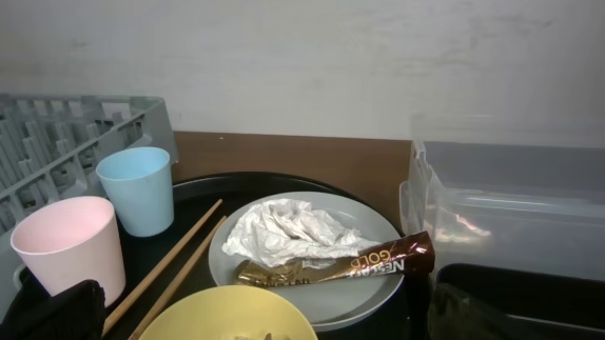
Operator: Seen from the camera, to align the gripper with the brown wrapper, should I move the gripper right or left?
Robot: right
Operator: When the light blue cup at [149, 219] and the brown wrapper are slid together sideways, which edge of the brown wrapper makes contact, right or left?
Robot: left
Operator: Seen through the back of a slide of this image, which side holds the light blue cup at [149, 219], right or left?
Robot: right
